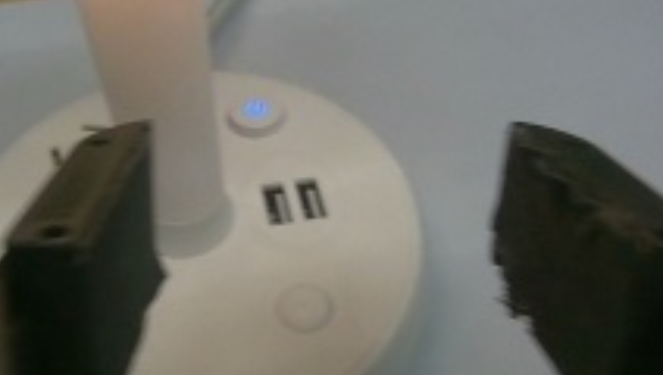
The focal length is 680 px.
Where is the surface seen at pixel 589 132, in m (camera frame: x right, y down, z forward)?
(0.085, -0.019, 0.234)

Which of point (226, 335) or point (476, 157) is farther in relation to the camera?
point (476, 157)

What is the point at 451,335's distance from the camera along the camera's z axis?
183 mm

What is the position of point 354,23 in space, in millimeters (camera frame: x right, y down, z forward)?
(9, -66, 270)

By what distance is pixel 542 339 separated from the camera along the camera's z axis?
0.092 meters

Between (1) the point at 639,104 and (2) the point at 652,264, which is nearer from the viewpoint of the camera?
(2) the point at 652,264

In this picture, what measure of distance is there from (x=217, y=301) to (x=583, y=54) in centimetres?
17.8

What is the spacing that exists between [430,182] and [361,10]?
93mm

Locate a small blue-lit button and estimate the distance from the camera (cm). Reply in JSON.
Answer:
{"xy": [254, 110], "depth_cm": 18.9}

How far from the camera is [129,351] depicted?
0.087 meters

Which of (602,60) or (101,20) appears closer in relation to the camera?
(101,20)

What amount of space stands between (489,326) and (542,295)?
9.7 centimetres

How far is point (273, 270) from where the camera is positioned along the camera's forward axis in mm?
157

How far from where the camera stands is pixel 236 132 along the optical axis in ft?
0.609

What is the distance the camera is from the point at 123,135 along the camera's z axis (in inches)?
3.93

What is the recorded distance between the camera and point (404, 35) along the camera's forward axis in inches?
10.44

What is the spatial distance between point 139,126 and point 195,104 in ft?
0.065

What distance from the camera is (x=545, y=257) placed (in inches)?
3.57
